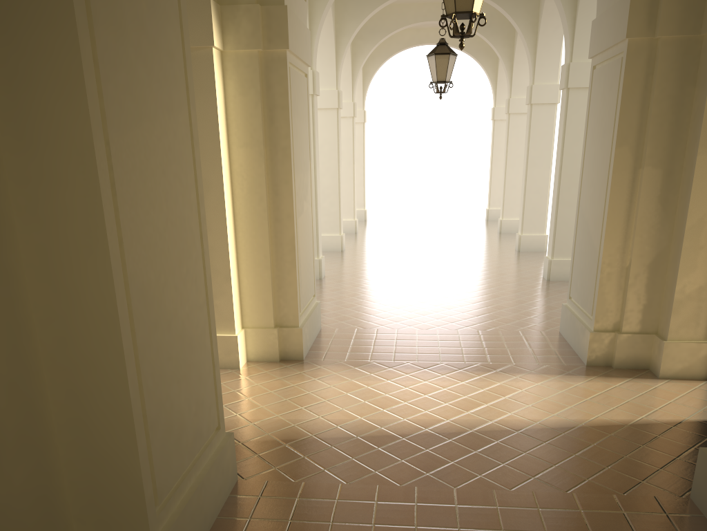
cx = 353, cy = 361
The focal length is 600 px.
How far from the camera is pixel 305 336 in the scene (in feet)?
25.7

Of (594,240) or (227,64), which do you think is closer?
(227,64)

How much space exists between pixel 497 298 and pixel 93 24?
8963 mm

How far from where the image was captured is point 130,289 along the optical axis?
122 inches

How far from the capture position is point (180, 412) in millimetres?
3808

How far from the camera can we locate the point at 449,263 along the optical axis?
46.8 ft

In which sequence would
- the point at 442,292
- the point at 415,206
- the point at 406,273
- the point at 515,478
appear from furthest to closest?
the point at 415,206
the point at 406,273
the point at 442,292
the point at 515,478

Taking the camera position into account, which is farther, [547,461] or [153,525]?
[547,461]

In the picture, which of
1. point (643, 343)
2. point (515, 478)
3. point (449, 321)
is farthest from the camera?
point (449, 321)

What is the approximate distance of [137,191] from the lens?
3.16 m

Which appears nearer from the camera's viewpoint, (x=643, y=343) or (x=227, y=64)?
(x=227, y=64)

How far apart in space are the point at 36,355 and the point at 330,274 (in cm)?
1041

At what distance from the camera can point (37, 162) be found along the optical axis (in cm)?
278

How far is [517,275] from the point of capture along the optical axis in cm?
1280

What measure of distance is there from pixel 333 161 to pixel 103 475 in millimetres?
13625

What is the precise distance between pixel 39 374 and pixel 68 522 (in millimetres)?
885

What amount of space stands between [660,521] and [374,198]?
106 ft

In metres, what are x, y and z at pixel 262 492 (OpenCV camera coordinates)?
(-0.71, 1.02, 4.72)

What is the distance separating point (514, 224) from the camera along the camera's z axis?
19307 millimetres

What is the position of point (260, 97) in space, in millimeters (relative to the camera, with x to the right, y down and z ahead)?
(-1034, -2946, 6733)

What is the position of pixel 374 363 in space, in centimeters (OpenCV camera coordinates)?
(26, 2, 758)

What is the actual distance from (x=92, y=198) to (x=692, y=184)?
5.98 metres

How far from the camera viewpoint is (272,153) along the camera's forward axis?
23.0 feet
